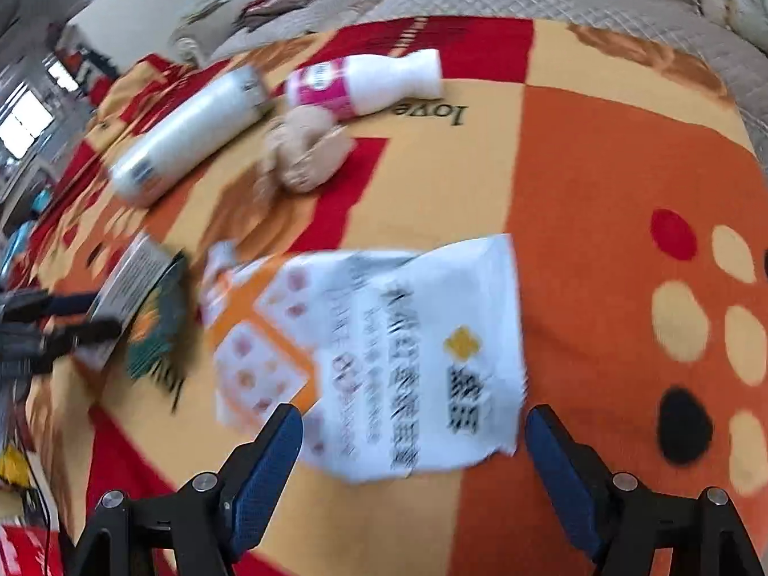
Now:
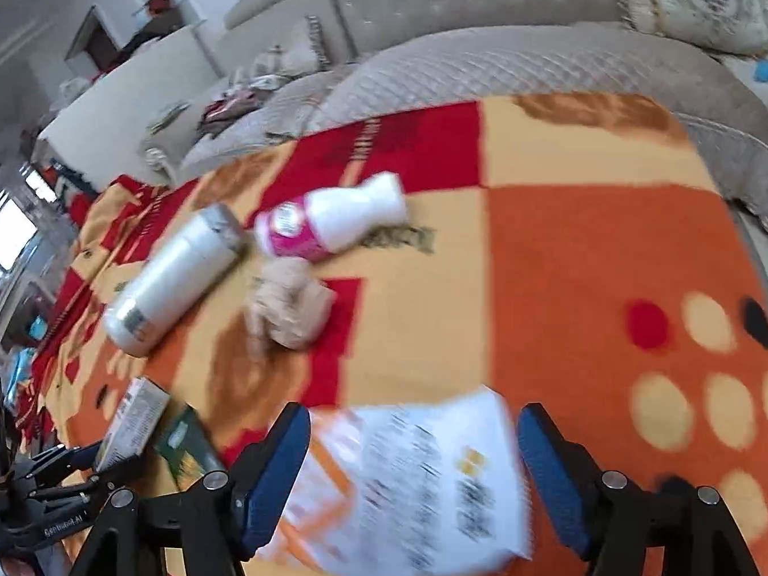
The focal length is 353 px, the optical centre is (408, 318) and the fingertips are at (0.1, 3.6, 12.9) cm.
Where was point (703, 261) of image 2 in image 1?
[736, 205]
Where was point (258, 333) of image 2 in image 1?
[268, 171]
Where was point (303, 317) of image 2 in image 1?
[319, 157]
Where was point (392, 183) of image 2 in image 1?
[434, 56]
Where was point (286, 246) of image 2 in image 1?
[314, 100]
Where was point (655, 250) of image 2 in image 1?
[691, 179]
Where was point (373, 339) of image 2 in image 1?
[387, 191]
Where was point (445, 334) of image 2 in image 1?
[464, 196]
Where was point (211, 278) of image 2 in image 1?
[228, 135]
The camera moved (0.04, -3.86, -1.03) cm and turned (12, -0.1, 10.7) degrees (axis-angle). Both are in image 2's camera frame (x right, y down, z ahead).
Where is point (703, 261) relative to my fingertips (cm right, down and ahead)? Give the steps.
Match in image 1: (736, 205)
Lens distortion: too large to triangulate
Depth ≈ 15.4 cm
Right of the camera ≈ 17.7 cm
Down from the camera ≈ -3.5 cm
Offset = (right, down, depth) − fingertips = (17.7, -3.5, 15.4) − (0.1, 3.6, 12.9) = (17.6, -7.1, 2.5) cm
Would the fingertips close on that exact spot? no
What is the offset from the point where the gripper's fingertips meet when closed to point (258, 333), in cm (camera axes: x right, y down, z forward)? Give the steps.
Match in image 1: (268, 171)
Lens distortion: too large to triangulate
Depth ≈ 19.9 cm
Right of the camera ≈ -9.0 cm
Down from the camera ≈ 0.9 cm
Offset = (right, down, depth) − fingertips = (-9.0, 0.9, 19.9) − (0.1, 3.6, 12.9) = (-9.1, -2.7, 7.0) cm
Would the fingertips close on that exact spot? no
